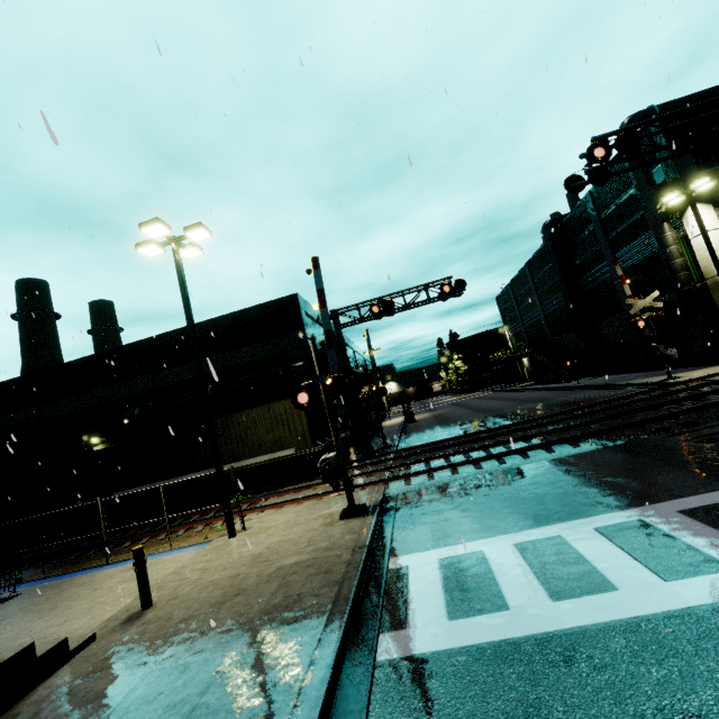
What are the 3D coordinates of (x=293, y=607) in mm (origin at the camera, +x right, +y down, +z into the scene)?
(-1058, 3989, 5789)

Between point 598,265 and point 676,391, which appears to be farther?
point 598,265

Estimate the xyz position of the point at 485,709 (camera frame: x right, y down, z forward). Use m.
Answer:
(1.22, 3.37, 3.46)

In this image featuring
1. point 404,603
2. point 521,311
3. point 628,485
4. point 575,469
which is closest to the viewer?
point 404,603

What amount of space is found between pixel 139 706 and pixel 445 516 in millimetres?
6566

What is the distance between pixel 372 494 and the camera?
38.3ft

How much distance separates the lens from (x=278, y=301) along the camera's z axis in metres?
23.3

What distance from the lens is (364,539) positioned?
7.86m

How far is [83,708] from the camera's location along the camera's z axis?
15.1 feet

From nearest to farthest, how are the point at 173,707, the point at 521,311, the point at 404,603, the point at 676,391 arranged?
the point at 173,707, the point at 404,603, the point at 676,391, the point at 521,311

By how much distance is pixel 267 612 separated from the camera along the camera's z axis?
582 cm

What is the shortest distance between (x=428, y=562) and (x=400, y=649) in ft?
7.44

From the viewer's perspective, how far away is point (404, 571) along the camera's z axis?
6.60 m

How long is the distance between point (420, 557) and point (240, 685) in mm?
3751

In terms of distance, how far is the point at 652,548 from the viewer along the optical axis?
535cm

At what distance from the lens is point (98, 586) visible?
384 inches

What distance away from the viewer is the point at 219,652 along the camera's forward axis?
16.6 feet

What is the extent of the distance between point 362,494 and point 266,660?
7.53m

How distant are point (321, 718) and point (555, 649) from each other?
8.49ft

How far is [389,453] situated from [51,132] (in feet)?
60.6

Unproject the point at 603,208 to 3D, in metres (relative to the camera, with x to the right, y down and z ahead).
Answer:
(19.00, -11.75, 27.95)

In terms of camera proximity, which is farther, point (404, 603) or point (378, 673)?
point (404, 603)
